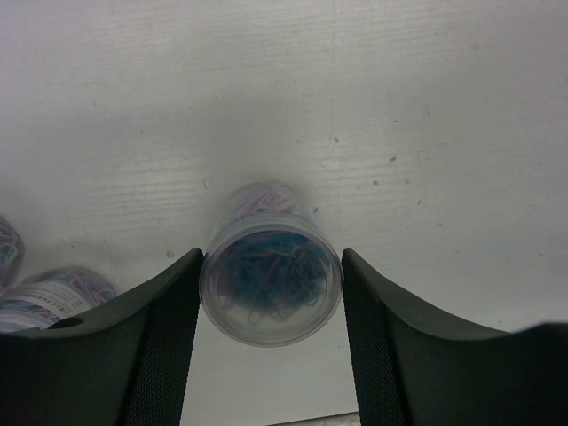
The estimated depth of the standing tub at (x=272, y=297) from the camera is 13.1 centimetres.
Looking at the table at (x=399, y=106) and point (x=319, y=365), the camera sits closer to the table at (x=399, y=106).
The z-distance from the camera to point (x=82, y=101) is 16.2 centimetres.
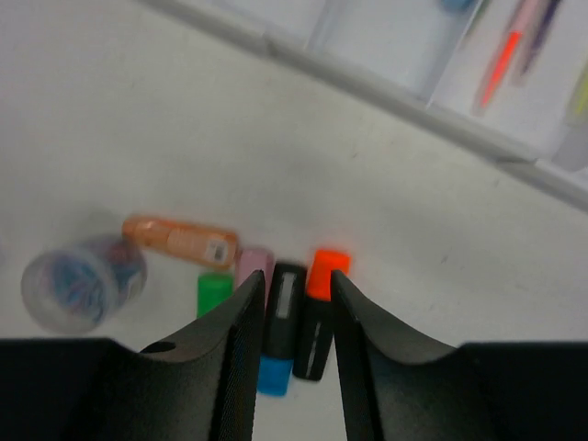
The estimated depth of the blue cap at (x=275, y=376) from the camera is 26.5 centimetres.
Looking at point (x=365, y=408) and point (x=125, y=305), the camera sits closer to point (x=365, y=408).
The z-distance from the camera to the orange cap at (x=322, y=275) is 25.2 centimetres.
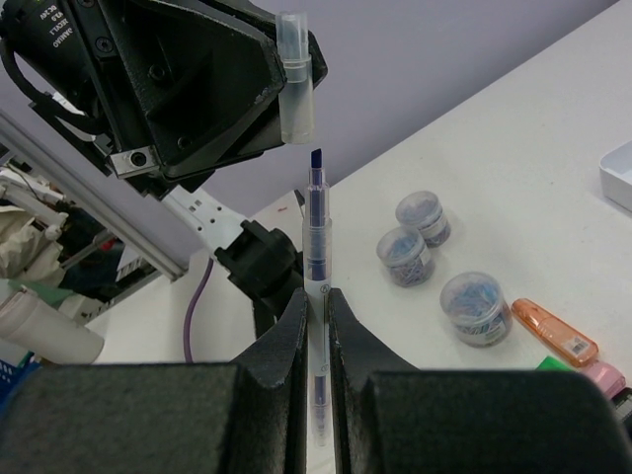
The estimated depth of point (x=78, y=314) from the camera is 240.5 centimetres.
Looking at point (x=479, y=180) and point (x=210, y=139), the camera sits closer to point (x=210, y=139).
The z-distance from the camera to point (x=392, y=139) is 76.3 centimetres.
